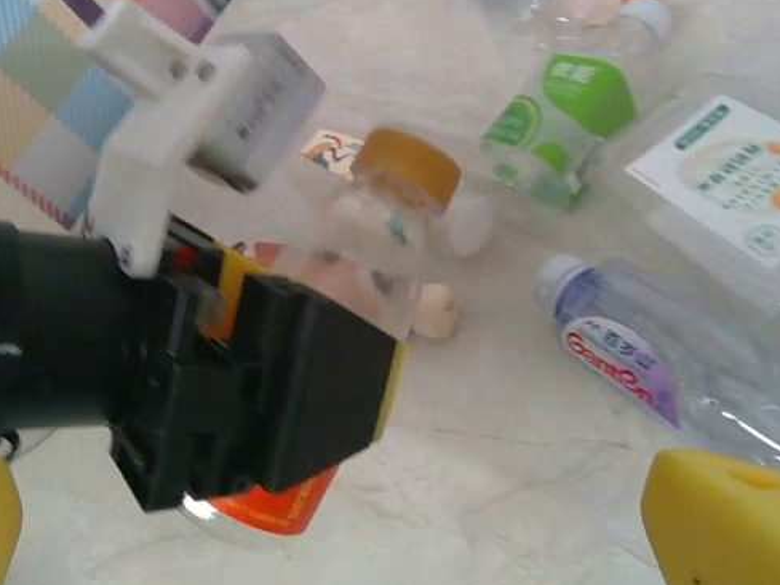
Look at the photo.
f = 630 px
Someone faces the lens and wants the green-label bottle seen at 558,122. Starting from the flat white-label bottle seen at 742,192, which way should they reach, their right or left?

Right

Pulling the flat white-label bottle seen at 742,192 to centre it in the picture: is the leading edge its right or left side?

Left

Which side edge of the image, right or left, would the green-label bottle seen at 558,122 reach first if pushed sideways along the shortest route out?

Right

